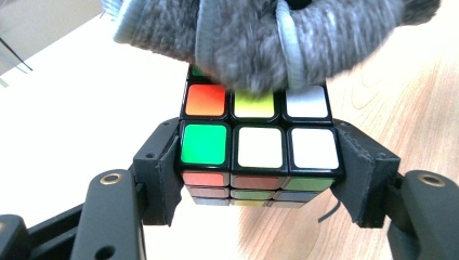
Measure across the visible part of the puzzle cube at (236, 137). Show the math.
True size ≈ 5.1 cm
Edges: (180, 133), (339, 146)
Size in pixels = sqrt((339 - 180)^2 + (146 - 133)^2) = 160 px
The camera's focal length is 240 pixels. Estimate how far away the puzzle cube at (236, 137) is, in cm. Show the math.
Distance from the camera = focal length * true size / size in pixels = 240 * 5.1 / 160 = 7.7 cm
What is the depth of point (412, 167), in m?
0.161
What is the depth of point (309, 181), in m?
0.074
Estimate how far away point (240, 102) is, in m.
0.083
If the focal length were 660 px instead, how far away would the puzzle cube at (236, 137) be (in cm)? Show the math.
Distance from the camera = focal length * true size / size in pixels = 660 * 5.1 / 160 = 21.0 cm
